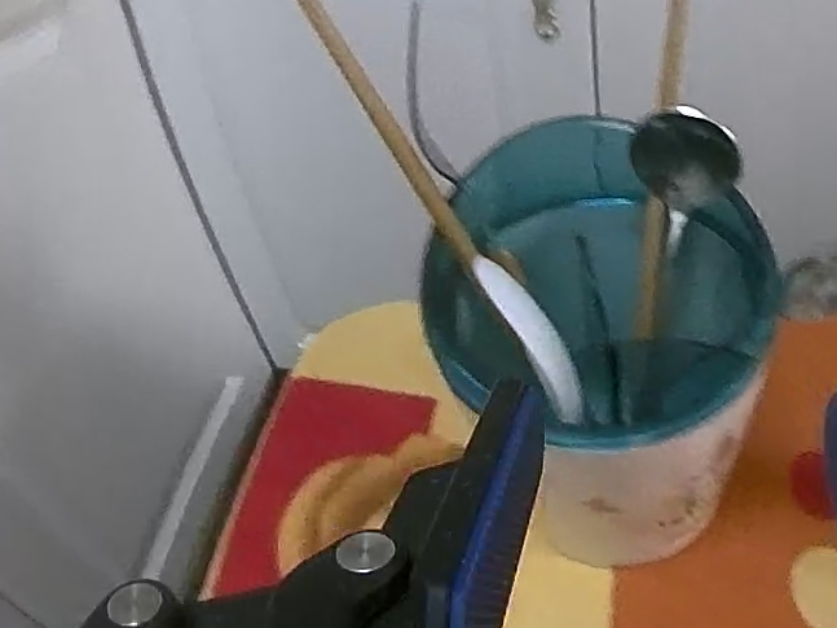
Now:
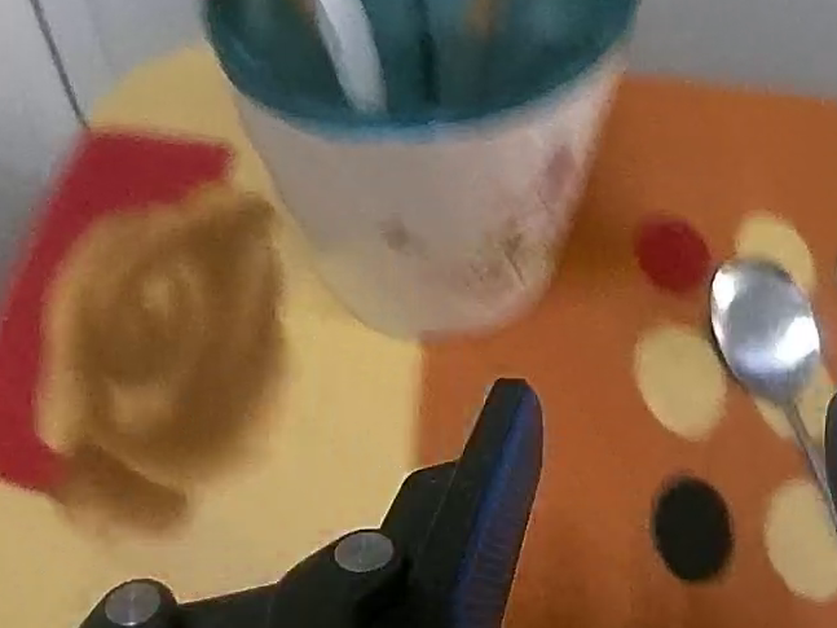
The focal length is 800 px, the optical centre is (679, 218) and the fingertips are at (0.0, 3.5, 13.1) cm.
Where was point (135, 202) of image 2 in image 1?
[351, 450]
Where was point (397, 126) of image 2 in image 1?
[596, 435]
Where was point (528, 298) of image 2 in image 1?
[700, 531]
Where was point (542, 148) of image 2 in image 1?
[712, 438]
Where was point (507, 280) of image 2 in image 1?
[685, 524]
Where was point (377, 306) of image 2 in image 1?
[578, 546]
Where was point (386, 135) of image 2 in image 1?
[588, 443]
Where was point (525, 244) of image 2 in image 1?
[700, 499]
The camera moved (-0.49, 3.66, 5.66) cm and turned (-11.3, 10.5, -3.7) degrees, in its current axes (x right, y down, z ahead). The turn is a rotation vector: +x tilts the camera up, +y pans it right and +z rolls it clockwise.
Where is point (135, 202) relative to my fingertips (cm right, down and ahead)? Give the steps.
In image 1: (351, 450)
Lens distortion: too large to triangulate
Estimated depth ≈ 26.9 cm
Right of the camera ≈ -22.0 cm
Down from the camera ≈ -0.6 cm
From the fingertips = (right, down, depth) − fingertips = (-22.0, -0.6, 26.9) − (0.0, 3.5, 13.1) = (-22.0, -4.1, 13.8) cm
Between the fingers? no
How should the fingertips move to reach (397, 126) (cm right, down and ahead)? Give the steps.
In image 1: (596, 435)
Lens distortion: too large to triangulate
Estimated depth ≈ 16.8 cm
Right of the camera ≈ -6.2 cm
Down from the camera ≈ -2.0 cm
From the fingertips = (right, down, depth) − fingertips = (-6.2, -2.0, 16.8) − (0.0, 3.5, 13.1) = (-6.2, -5.5, 3.7) cm
Between the fingers? no
